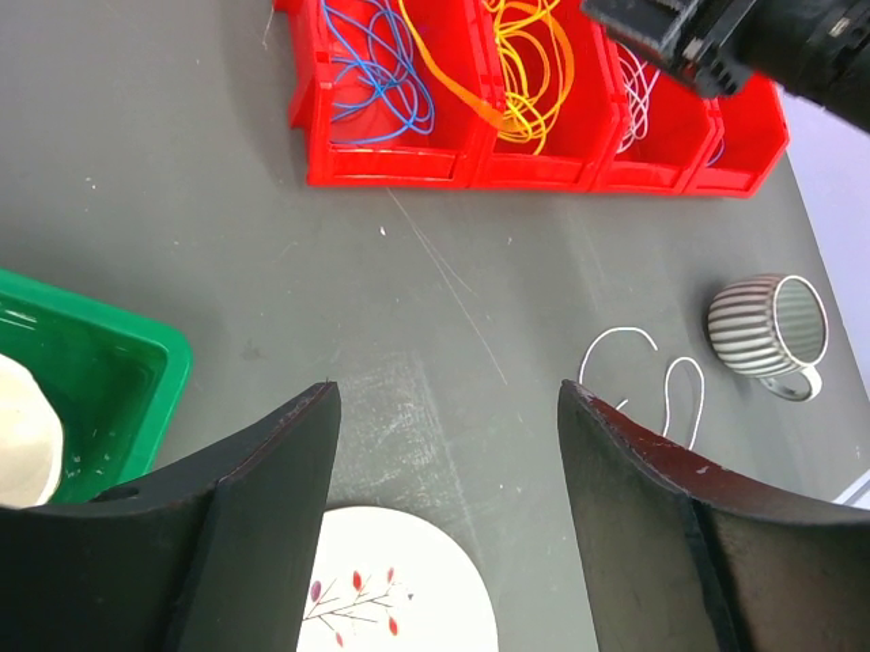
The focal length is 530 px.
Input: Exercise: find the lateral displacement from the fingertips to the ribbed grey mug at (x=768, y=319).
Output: Right by 29.2 cm
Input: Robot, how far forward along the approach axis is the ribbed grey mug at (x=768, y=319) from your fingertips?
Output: 23.3 cm
